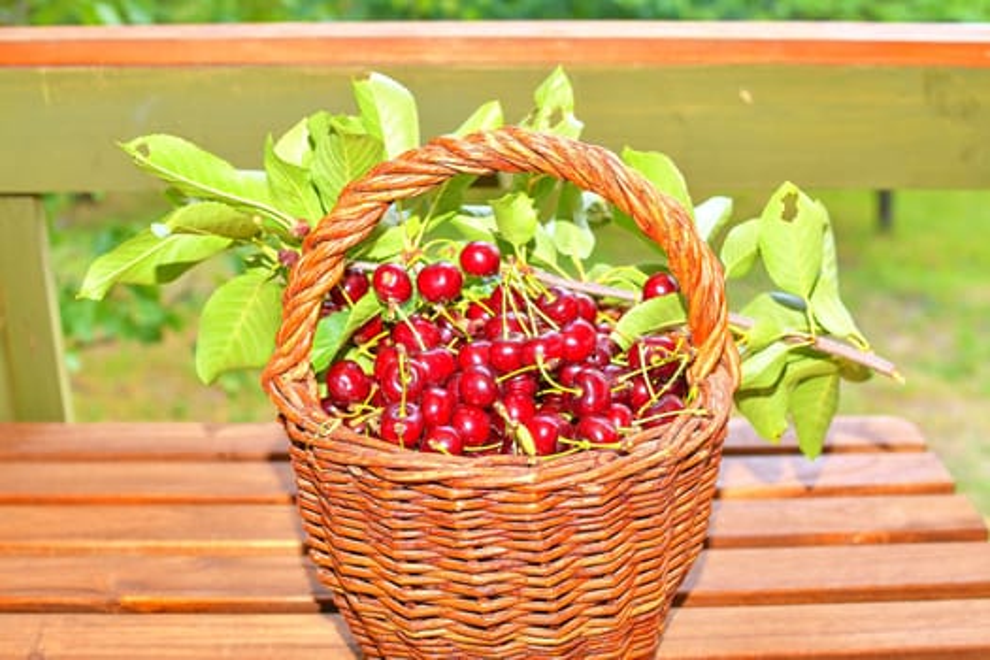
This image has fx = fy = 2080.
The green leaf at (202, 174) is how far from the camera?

127.2 centimeters

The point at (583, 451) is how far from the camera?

114.4 centimeters

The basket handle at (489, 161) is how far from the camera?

116.6 centimeters

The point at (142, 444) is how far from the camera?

161.6 centimeters

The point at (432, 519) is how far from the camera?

113.8 centimeters

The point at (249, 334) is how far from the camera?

130.9 centimeters

